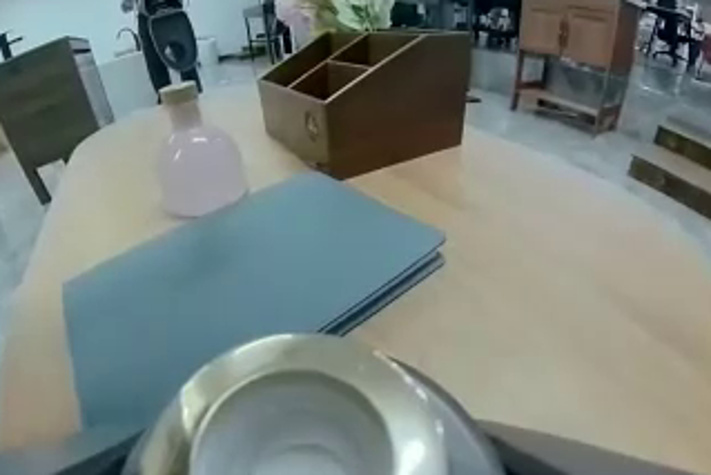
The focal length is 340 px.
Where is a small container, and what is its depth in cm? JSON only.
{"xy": [199, 161], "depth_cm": 26.0}
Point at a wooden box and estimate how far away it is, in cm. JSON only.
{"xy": [357, 105], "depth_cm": 26.5}
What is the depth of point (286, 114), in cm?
34.2
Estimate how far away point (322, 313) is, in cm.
16.4
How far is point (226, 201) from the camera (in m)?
0.282
